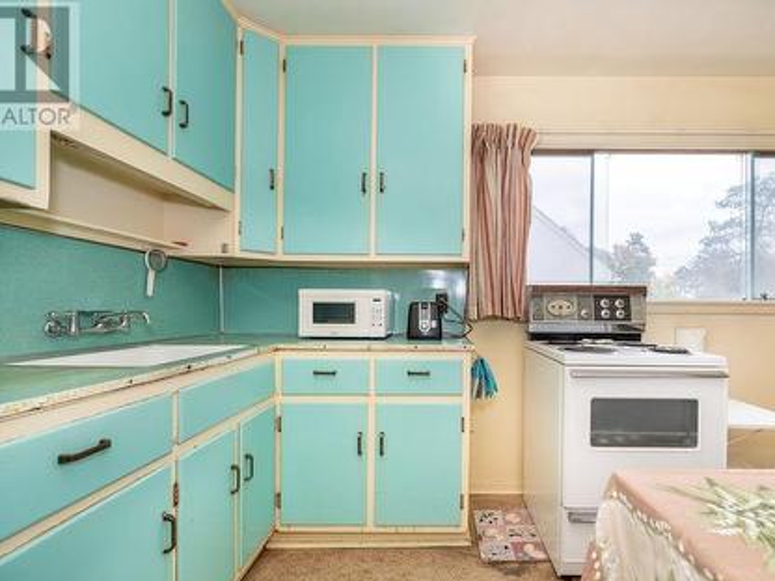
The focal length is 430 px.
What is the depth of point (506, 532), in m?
2.06
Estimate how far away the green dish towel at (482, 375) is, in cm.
229.7
